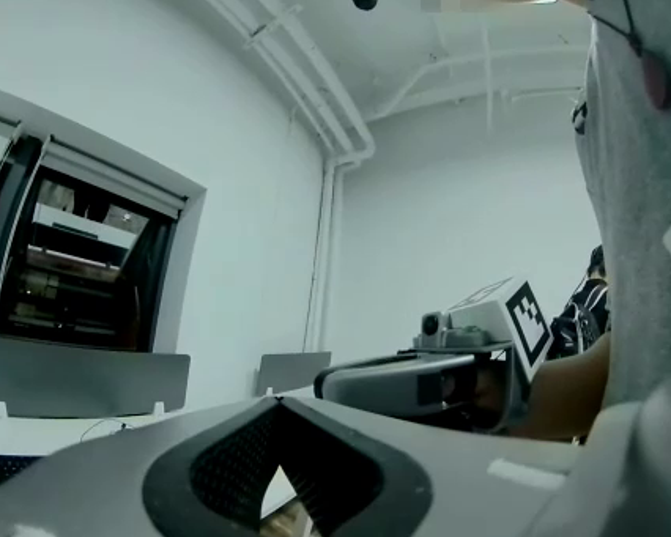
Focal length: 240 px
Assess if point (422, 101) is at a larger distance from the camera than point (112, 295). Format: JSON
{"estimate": true}
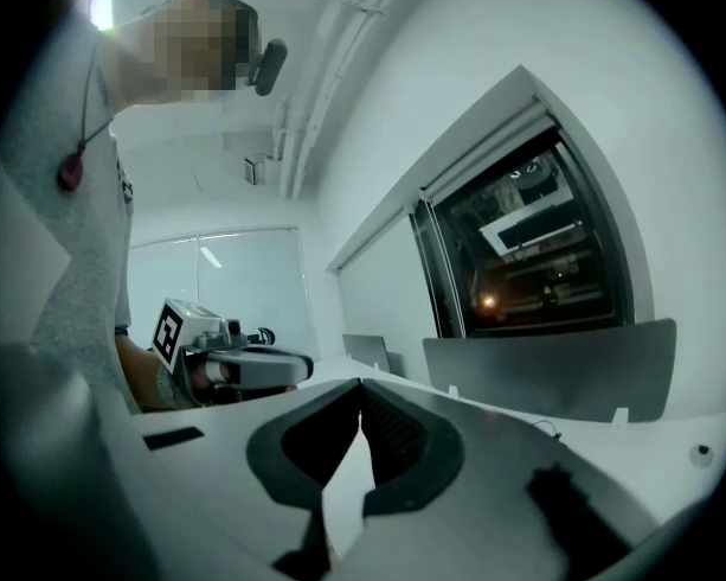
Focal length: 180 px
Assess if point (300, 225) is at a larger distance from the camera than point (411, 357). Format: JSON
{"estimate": true}
